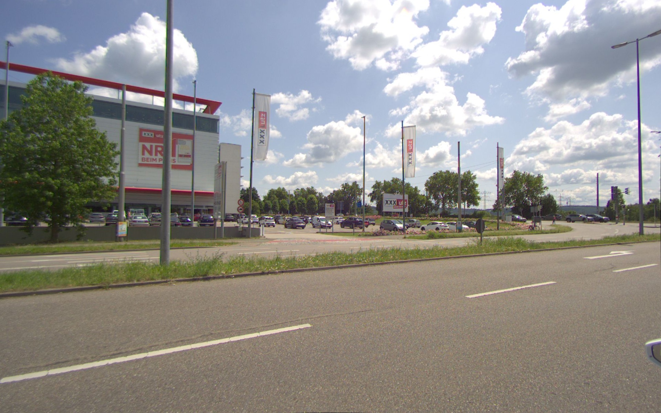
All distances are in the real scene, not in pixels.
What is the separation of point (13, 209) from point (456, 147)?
3834 cm

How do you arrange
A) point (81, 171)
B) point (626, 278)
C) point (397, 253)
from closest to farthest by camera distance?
1. point (626, 278)
2. point (397, 253)
3. point (81, 171)

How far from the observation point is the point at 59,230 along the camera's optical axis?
25630 millimetres

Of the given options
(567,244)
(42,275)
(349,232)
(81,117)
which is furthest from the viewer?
(349,232)

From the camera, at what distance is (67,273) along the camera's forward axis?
6474mm

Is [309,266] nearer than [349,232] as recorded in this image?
Yes

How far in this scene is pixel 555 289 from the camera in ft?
21.0

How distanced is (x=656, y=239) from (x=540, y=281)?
1753 cm

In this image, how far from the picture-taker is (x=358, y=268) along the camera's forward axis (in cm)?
837

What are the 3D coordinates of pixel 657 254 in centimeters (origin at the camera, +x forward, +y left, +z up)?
(1183, -1131, -154)

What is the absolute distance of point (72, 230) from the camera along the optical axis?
1026 inches

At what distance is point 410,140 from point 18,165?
101 ft

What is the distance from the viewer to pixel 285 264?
8.26 meters

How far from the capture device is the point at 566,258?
424 inches

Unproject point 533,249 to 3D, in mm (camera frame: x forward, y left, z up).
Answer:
(12866, -7612, -1488)

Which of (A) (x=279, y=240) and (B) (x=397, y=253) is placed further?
(A) (x=279, y=240)

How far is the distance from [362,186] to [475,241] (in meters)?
27.4

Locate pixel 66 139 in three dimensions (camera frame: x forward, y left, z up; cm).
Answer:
(2037, 1602, 399)

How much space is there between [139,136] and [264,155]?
6116cm

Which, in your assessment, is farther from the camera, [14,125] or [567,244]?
[14,125]

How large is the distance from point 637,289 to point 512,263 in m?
2.97

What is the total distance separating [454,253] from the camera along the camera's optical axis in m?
11.2

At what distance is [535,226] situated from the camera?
39014 millimetres
